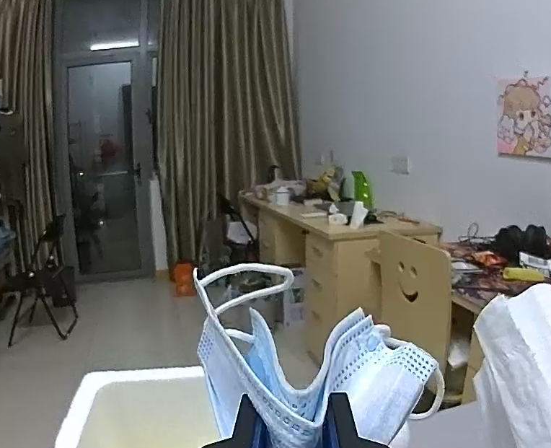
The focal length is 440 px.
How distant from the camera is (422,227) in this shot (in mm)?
2032

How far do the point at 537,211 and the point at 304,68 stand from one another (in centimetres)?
263.9

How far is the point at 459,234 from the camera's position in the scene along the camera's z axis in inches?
74.35

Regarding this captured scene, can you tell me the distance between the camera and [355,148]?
9.378ft

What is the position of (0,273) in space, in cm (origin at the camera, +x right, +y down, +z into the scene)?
(-216.7, 30.5, 300.5)

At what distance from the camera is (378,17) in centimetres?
242.1

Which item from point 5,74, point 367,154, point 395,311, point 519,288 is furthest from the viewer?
point 5,74

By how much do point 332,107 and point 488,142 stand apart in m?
1.67

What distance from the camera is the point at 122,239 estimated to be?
3797 millimetres

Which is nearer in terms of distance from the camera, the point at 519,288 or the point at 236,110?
the point at 519,288

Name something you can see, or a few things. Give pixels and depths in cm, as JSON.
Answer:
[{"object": "tissue", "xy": [535, 396], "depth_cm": 14.4}, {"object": "white foam box", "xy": [117, 439], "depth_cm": 33.3}]

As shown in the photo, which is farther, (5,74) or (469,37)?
(5,74)

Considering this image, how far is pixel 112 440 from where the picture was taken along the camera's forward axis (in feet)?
1.07

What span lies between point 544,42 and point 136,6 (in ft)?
11.09

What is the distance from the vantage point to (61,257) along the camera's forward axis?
11.909ft

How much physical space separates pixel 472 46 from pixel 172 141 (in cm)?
257.3

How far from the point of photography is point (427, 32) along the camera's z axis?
1.99 meters

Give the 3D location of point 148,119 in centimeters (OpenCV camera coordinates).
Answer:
(-109.6, -93.3, 371.0)
